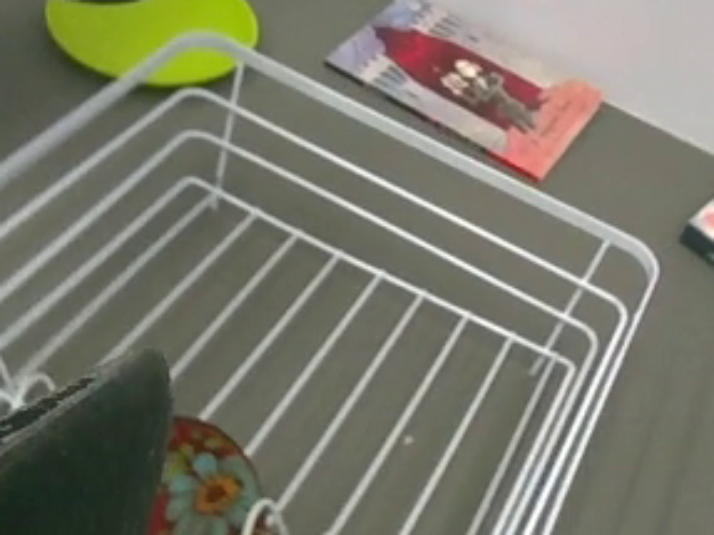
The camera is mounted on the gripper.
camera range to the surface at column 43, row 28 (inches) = 29.2
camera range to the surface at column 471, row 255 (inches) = 26.2
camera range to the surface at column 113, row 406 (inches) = 5.1
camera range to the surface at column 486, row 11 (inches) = 32.7
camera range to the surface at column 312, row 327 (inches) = 23.6
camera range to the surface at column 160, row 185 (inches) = 25.9
